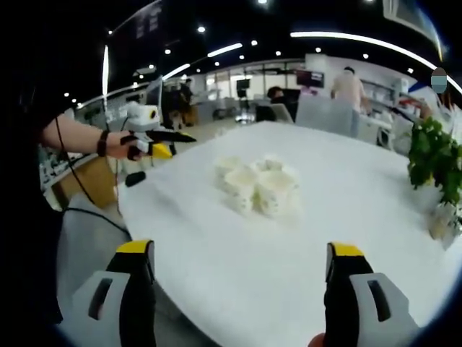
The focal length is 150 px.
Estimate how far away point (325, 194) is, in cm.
38.4
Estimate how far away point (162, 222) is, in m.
0.337
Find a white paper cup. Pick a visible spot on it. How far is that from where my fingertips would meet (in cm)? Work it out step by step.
Where the fingertips would meet: at (251, 238), depth ≈ 12.8 cm
White paper cup: at (276, 186), depth ≈ 30.6 cm
Ahead = object depth − fingertip depth = 30.6 − 12.8 = 17.8 cm
Right of the fingertips ≈ 6.7 cm
Down from the fingertips ≈ -3.5 cm
Total distance = √(ahead² + right² + down²) = √(17.8² + 6.7² + (-3.5)²) = 19.3 cm
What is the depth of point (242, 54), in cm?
414.1
